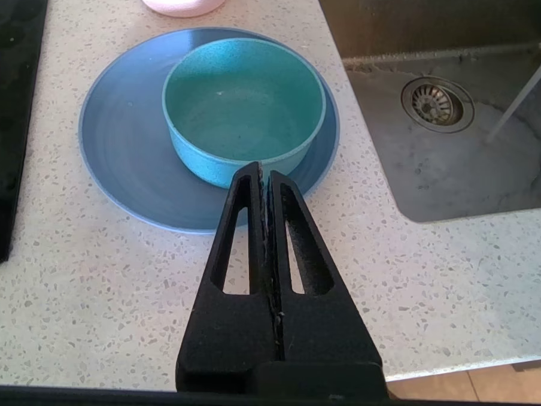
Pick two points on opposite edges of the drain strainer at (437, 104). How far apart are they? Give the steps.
Physical size ≈ 11.6 cm
Edge pixels: (402, 92), (473, 116)
Size in the image = √((473 − 402)² + (116 − 92)²) = 75 px
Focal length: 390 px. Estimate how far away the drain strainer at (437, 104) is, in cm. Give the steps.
Distance = focal length × physical size / size in the image = 390 × 11.6 / 75 = 60.3 cm
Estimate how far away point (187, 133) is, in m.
0.314
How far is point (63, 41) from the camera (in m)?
0.393
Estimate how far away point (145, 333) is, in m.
0.256
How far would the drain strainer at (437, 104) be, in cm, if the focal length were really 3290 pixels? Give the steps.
Distance = focal length × physical size / size in the image = 3290 × 11.6 / 75 = 508.9 cm
